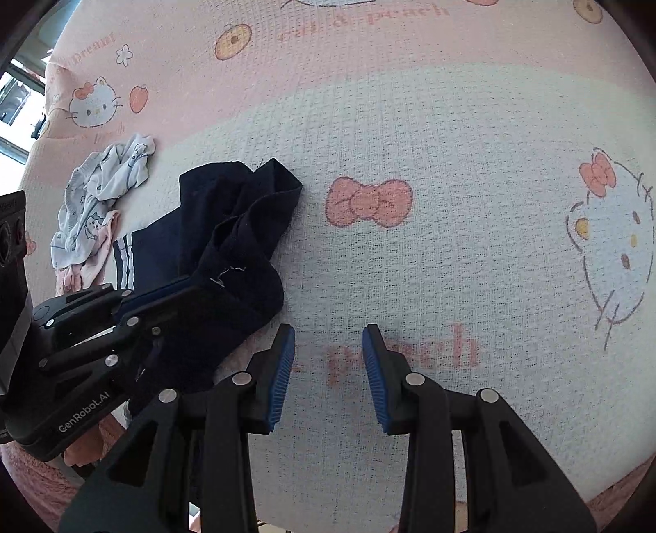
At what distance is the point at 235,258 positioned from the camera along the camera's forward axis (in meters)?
0.137

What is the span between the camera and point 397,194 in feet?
0.477

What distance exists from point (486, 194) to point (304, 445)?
18.9cm

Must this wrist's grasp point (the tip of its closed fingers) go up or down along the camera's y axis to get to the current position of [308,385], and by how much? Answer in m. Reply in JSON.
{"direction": "down", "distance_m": 0.031}

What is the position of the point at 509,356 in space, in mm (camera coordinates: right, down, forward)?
(96, 45, 101)

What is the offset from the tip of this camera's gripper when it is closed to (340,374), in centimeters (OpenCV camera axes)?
(0.7, 2.1, 0.4)

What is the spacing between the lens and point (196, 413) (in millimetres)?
64

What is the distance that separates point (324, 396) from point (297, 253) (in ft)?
0.290

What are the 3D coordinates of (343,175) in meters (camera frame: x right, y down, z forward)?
(0.011, -0.064, 0.161)

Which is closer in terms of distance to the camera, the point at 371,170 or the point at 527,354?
the point at 527,354

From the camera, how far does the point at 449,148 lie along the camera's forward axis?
0.458ft

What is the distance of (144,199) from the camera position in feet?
0.867

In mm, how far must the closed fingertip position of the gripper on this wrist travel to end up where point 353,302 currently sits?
26

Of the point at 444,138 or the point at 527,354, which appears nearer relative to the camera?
the point at 527,354

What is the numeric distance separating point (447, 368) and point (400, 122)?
16.6 cm

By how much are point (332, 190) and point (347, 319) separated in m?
0.083

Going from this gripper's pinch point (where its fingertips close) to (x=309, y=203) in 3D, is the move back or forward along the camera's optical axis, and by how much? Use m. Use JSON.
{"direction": "forward", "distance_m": 0.035}

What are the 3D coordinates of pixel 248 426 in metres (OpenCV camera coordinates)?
(-0.024, 0.047, 0.064)

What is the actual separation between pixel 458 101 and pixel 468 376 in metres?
0.191

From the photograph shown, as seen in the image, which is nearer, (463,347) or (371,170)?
(463,347)

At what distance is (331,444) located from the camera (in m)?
0.125

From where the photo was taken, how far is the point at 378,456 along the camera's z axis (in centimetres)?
11.4

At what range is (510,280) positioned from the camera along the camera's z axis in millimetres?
110

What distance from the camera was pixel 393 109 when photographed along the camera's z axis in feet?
0.535

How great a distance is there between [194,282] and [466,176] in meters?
0.170
